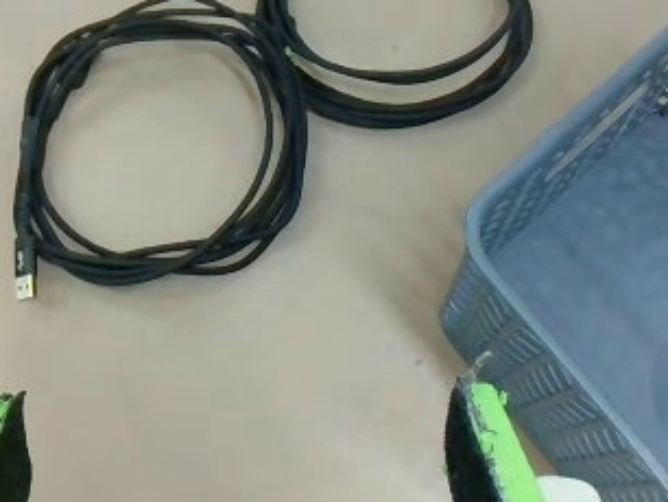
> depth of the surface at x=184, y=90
44.4 cm
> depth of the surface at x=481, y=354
37.4 cm
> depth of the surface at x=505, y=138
44.6 cm
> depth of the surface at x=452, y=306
36.8 cm
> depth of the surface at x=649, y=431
39.5 cm
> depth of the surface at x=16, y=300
40.2 cm
